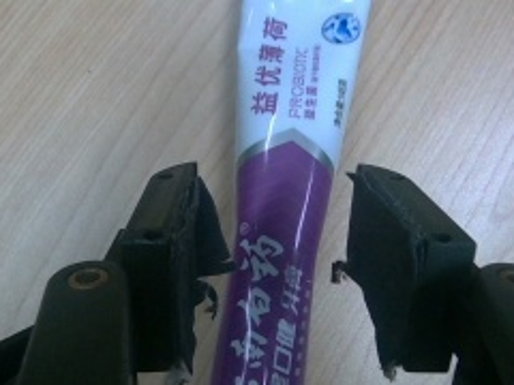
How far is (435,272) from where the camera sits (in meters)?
0.075

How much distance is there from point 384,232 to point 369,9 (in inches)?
4.01

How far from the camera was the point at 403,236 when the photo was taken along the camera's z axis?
0.262 feet

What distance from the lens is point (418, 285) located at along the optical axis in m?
0.076

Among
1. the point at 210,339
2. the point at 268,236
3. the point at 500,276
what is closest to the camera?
the point at 500,276

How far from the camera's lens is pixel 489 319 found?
66 millimetres

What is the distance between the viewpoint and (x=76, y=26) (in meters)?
0.171

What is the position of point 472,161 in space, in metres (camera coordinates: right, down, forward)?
(0.075, -0.011, 0.165)

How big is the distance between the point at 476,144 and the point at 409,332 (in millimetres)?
108

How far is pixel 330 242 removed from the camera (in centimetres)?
16.2

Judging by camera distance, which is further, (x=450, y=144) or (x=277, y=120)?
(x=450, y=144)

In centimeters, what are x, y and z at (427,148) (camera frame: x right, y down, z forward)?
(5.9, -1.5, 16.6)

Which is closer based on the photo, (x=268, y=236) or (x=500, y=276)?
(x=500, y=276)

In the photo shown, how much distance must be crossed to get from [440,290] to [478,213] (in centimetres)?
9.9

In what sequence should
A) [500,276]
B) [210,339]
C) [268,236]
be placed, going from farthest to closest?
[210,339] → [268,236] → [500,276]

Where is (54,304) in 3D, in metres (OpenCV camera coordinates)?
(-0.029, 0.016, 0.065)

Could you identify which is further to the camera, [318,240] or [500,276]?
[318,240]

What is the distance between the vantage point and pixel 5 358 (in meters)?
0.066

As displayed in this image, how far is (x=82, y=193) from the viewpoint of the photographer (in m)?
0.163

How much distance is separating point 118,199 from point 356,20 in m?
0.102

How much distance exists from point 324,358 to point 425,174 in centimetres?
7.2

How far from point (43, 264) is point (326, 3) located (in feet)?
0.439

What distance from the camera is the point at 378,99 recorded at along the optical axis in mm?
168
